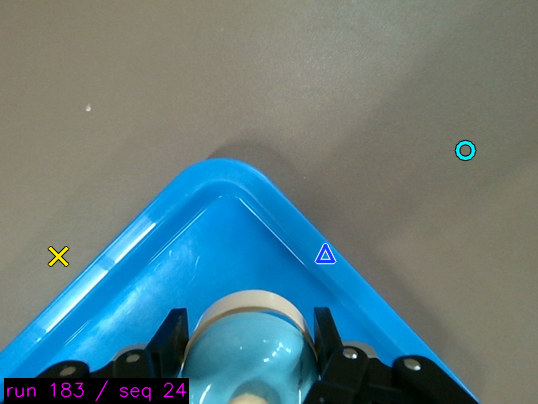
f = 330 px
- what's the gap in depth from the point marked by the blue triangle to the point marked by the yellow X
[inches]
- ~1.2 inches
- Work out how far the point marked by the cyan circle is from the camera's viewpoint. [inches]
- ~8.3 inches
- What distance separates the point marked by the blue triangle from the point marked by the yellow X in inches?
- ~7.1 inches
